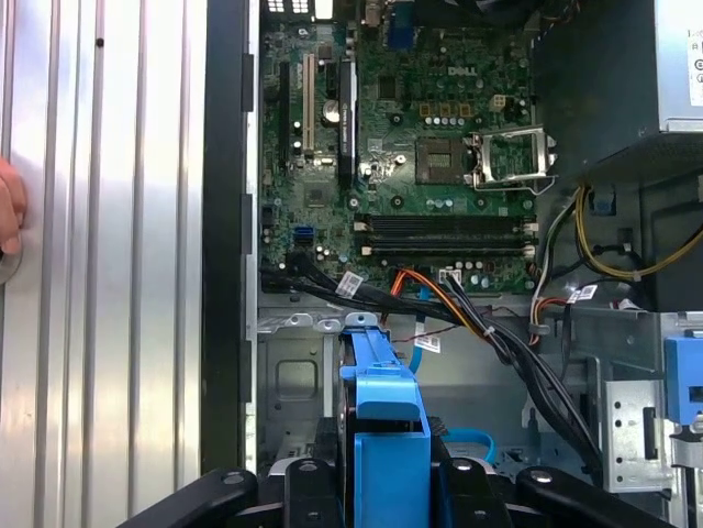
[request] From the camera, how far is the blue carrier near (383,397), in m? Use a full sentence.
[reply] In camera coordinates, the blue carrier near (383,397) has a depth of 0.122 m.
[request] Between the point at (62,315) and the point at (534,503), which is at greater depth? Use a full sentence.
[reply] Seen from the camera, of the point at (62,315) and the point at (534,503) the further one is the point at (62,315).
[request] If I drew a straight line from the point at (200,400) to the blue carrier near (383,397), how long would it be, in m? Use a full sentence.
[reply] Going straight from the point at (200,400) to the blue carrier near (383,397) covers 0.130 m.
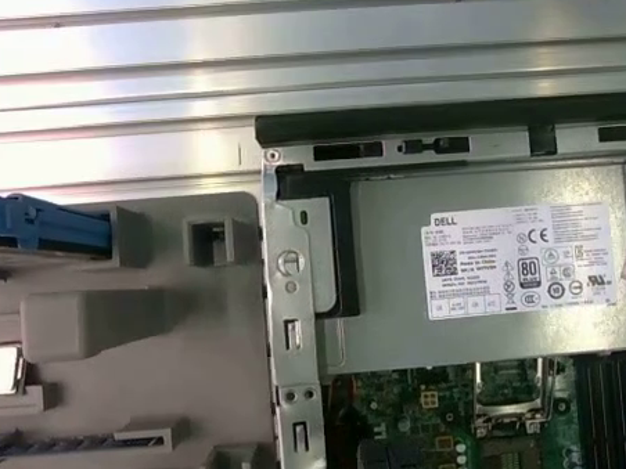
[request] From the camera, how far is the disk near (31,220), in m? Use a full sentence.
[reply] In camera coordinates, the disk near (31,220) has a depth of 0.256 m.
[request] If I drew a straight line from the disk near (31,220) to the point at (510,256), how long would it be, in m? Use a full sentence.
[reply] Going straight from the disk near (31,220) to the point at (510,256) covers 0.210 m.
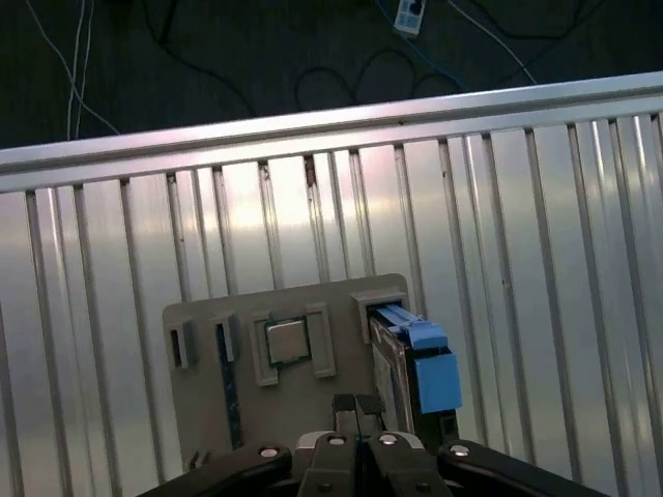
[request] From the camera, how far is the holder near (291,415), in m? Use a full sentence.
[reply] In camera coordinates, the holder near (291,415) has a depth of 0.343 m.
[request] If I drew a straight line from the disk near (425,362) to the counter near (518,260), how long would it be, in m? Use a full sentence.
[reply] Going straight from the disk near (425,362) to the counter near (518,260) covers 0.211 m.
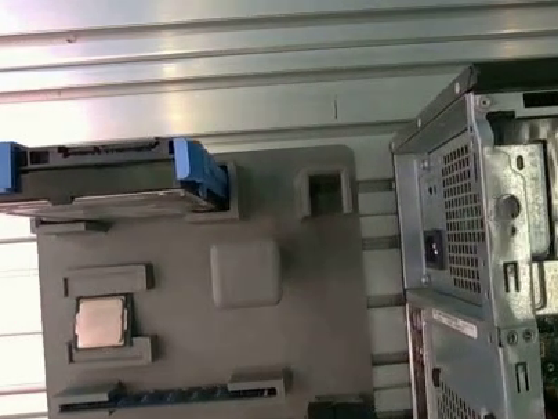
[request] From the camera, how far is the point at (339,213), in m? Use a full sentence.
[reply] In camera coordinates, the point at (339,213) has a depth of 0.369 m.
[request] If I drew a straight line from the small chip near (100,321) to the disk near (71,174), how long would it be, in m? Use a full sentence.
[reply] Going straight from the small chip near (100,321) to the disk near (71,174) covers 0.163 m.
